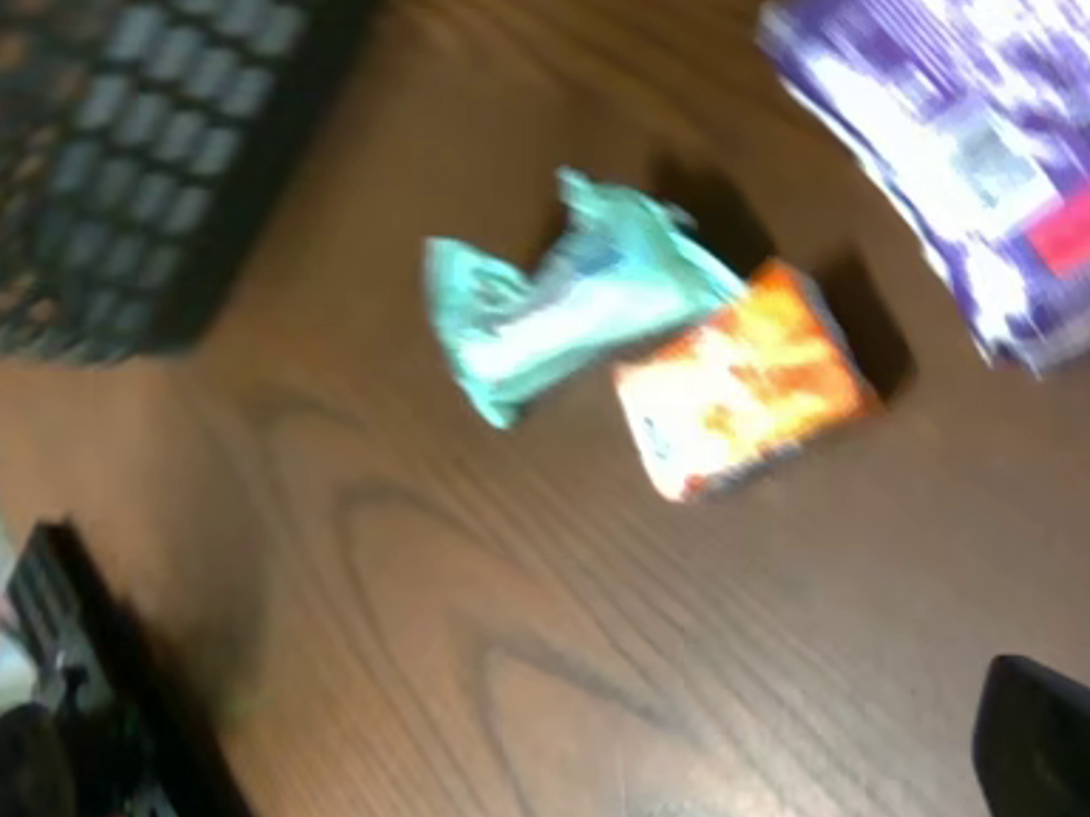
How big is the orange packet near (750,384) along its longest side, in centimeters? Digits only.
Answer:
7.2
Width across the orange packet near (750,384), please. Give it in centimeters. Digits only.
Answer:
4.9
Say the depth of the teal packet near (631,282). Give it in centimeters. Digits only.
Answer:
32.0
